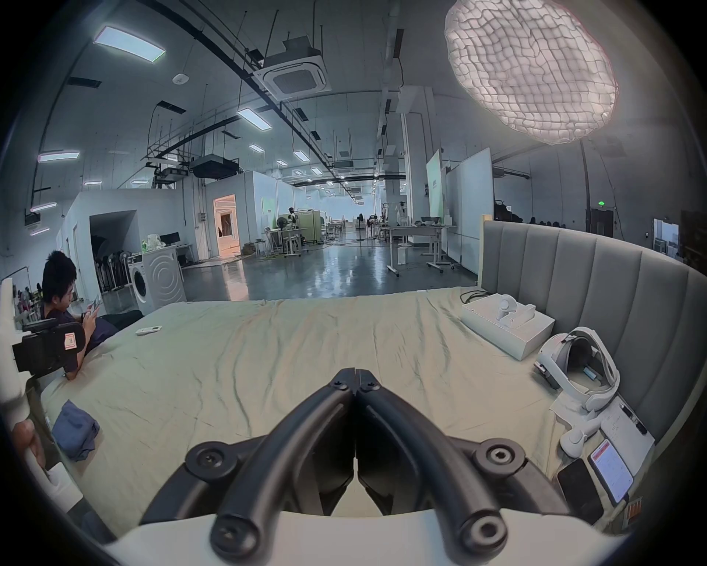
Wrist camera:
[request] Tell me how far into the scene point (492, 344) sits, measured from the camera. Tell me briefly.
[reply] About 52.5 cm.
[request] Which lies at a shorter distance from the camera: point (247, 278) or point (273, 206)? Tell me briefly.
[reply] Point (247, 278) is closest.
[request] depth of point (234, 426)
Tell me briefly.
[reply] Roughly 31.7 cm from the viewpoint.
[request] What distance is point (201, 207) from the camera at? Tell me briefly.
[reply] Maybe 603.7 cm.
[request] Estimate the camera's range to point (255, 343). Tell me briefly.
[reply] Roughly 63.9 cm from the viewpoint.
